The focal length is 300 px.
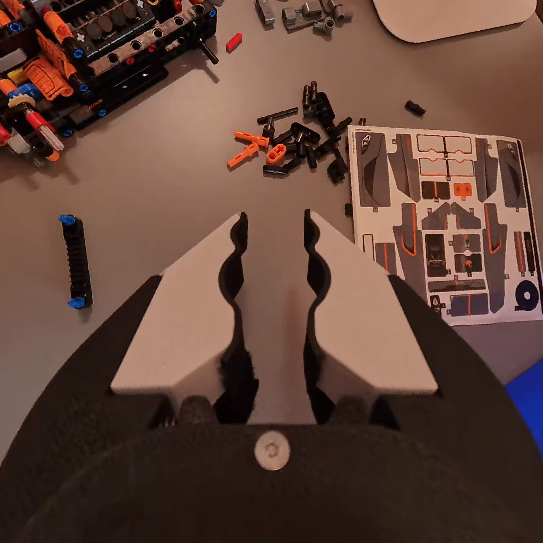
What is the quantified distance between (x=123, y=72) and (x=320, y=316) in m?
0.20

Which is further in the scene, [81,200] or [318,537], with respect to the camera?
[81,200]

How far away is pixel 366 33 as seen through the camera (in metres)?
0.22

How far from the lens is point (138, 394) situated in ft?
0.21

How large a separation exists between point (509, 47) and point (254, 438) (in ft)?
1.22

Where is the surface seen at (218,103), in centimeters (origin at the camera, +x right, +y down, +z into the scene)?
(-3.7, -12.0, 20.2)

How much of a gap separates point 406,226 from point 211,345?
192mm

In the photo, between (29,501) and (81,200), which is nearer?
(29,501)

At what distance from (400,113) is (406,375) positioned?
0.23 m

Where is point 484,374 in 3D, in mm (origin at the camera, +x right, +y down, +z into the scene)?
(47, 22, 67)

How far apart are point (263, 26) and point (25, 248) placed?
22.4 centimetres

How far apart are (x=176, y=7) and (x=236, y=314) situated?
213 mm

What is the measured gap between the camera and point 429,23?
0.23 meters

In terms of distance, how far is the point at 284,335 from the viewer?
203 millimetres

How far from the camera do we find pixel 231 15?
0.21 meters

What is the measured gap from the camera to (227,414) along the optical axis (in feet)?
0.64

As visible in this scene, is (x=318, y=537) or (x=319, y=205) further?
(x=319, y=205)

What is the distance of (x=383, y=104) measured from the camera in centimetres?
22.4

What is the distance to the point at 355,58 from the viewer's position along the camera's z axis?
222 millimetres

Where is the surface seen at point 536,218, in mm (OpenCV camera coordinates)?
(220, -45, 242)

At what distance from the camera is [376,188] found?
21.4 cm
